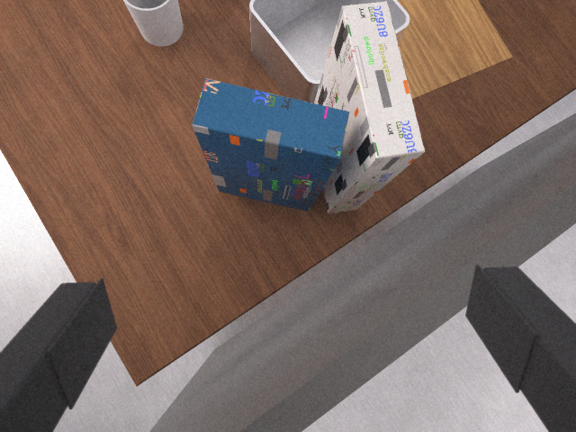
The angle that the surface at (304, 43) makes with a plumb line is 90°.
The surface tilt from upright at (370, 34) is 90°.
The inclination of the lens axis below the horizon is 78°.
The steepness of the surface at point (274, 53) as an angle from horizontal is 90°.
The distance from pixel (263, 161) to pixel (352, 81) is 10 cm.
